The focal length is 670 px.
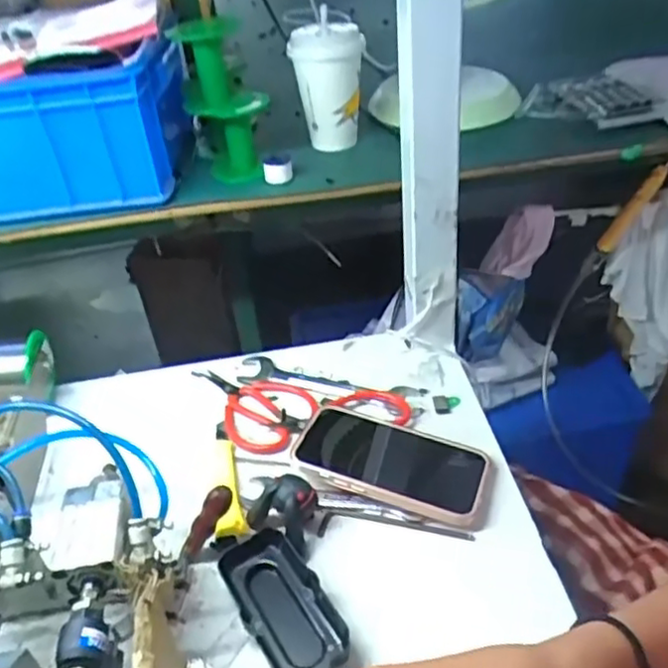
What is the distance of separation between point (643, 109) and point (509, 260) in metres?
0.291

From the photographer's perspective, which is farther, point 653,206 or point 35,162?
point 653,206

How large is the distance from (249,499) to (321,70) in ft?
1.356

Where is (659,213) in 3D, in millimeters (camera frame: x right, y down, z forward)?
(452, -167, 930)

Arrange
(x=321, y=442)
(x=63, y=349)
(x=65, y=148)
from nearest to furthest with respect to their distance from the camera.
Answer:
(x=65, y=148) < (x=321, y=442) < (x=63, y=349)

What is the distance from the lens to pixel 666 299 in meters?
0.972

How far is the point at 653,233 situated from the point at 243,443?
2.245 feet

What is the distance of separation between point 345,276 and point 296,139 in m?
0.475

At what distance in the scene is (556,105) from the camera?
0.770m

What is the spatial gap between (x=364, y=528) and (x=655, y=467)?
0.889 metres

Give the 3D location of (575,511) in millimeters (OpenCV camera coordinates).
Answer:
(230, 169, 642)

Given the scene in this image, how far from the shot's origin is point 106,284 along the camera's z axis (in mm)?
1920

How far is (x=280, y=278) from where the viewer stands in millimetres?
1313

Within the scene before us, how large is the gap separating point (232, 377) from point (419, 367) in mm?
180

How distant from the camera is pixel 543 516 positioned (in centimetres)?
63.6

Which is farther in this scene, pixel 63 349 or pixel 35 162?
pixel 63 349

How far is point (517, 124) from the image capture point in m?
0.764

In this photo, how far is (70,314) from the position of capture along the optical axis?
179.3 cm

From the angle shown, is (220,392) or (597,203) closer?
(220,392)

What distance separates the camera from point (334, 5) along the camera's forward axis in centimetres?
125.1

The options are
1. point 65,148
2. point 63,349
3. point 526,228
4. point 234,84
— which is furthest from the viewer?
point 63,349

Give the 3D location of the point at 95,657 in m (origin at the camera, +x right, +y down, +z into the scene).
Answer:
(-0.125, 0.170, 0.357)

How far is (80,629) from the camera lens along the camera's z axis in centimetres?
36.1
